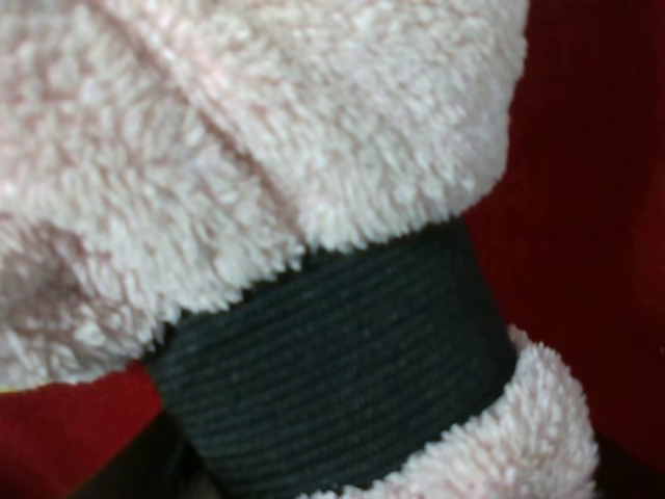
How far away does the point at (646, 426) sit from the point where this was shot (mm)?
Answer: Estimated at 195 millimeters.
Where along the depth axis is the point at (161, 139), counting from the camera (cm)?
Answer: Estimated at 7.1 centimeters.
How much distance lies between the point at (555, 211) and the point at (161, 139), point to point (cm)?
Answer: About 14.4 centimeters.
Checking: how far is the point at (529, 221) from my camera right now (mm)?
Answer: 189 millimeters or so.
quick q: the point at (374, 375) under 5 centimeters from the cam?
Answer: no
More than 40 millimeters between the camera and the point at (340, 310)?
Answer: yes
